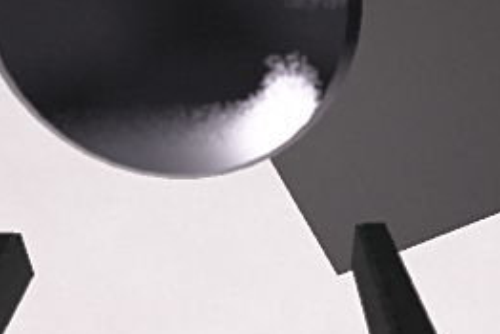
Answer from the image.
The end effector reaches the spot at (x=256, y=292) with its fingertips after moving 1 inch to the right, 6 inches down and 4 inches forward.
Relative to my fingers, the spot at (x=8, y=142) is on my left.
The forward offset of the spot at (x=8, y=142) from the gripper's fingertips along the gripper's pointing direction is 4 inches.
